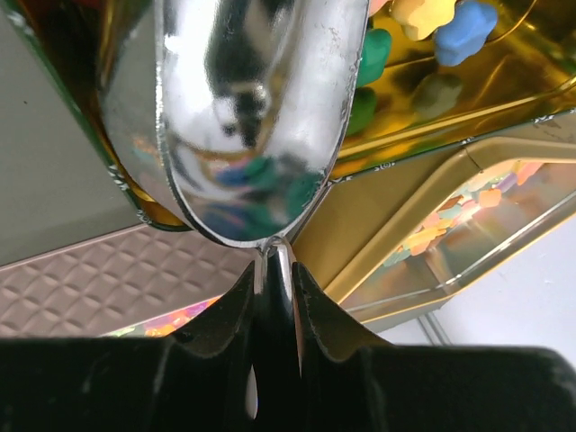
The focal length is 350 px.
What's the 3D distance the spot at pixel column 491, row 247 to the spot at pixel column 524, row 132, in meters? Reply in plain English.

Straight-line distance, the spot at pixel column 491, row 247 to the spot at pixel column 524, row 132: 0.162 m.

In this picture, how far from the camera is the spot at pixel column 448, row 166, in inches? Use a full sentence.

The estimated depth of the spot at pixel column 448, row 166 from the camera is 5.9 in.

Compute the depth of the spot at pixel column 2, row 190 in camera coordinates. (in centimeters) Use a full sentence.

The estimated depth of the spot at pixel column 2, row 190 from the camera is 13.5 cm.

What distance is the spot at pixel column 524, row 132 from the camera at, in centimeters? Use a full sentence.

In camera coordinates, the spot at pixel column 524, row 132 has a depth of 18.7 cm.

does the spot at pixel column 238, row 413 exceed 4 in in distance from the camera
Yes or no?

no

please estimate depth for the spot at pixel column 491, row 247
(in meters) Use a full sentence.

The spot at pixel column 491, row 247 appears at a camera distance of 0.319 m.

